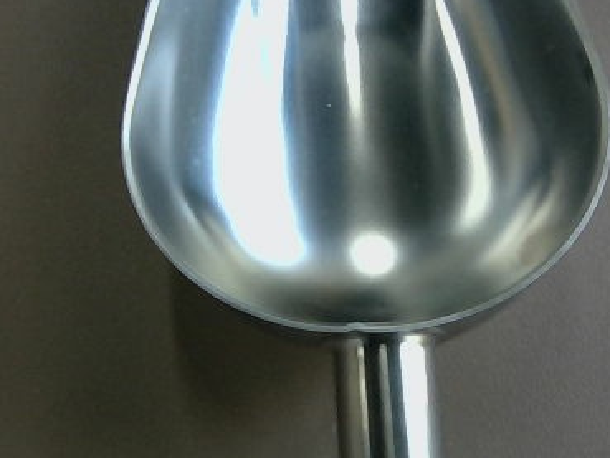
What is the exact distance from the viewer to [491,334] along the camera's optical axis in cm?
18.2

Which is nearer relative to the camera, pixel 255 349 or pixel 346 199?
pixel 346 199

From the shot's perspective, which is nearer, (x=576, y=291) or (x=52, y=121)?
(x=576, y=291)

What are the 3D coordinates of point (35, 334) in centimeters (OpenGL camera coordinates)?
(-6.6, -2.6, -19.0)

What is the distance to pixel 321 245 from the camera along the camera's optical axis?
0.158 metres

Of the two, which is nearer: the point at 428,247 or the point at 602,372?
the point at 428,247

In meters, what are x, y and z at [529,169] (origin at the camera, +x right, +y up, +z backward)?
(0.047, 0.012, -0.159)

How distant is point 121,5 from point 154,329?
88mm

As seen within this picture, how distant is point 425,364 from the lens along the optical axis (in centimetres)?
13.7

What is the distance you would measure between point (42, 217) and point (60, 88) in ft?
0.115

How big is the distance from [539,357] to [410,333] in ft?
0.200

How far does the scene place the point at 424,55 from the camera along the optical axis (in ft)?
0.580

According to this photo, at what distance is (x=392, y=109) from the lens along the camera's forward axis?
0.173 m

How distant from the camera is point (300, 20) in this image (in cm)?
18.0

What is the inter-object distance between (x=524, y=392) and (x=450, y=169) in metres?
0.057

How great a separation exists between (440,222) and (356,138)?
28mm

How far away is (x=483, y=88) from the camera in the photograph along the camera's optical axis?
0.170m

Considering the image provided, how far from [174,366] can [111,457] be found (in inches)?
1.00

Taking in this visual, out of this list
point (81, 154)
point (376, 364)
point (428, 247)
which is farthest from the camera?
point (81, 154)

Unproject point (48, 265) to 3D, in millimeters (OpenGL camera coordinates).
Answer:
(-64, -9, -194)

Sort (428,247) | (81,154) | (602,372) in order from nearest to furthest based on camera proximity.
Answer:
(428,247) → (602,372) → (81,154)

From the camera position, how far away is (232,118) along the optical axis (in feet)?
0.549

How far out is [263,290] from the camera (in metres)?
0.148
